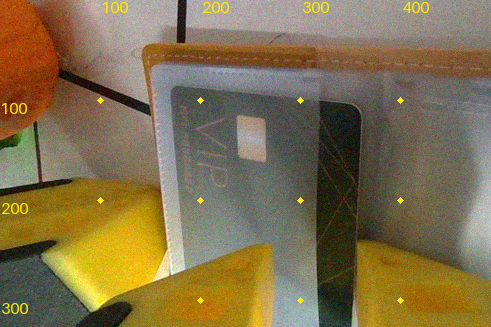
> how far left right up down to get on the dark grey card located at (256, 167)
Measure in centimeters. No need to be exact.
1 left, 2 up
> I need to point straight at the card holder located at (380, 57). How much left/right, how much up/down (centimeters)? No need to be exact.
1 right, 5 up
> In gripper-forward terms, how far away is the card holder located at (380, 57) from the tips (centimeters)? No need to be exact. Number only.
1
